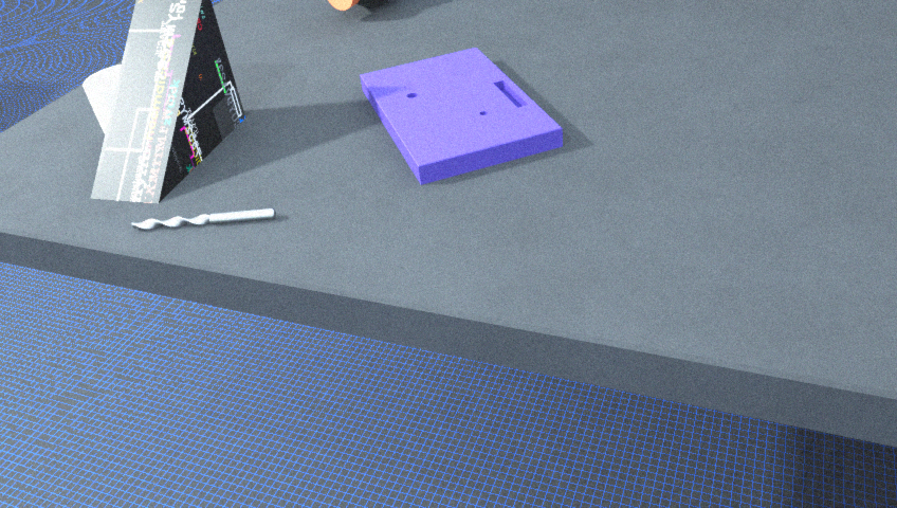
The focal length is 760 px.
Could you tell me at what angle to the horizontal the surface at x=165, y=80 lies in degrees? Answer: 41
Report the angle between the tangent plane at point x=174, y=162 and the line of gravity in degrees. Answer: 0
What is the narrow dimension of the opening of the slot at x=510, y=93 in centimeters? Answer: 0.7
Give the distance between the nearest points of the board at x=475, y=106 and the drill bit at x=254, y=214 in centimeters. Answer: 8.5
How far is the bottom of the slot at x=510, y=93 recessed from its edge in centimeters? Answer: 0.7
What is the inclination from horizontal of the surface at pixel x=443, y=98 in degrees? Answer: 0
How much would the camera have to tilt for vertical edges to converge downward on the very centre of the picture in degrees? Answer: 53
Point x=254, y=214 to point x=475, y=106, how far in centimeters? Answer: 15.9
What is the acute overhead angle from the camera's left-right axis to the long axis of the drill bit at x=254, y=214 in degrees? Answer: 1
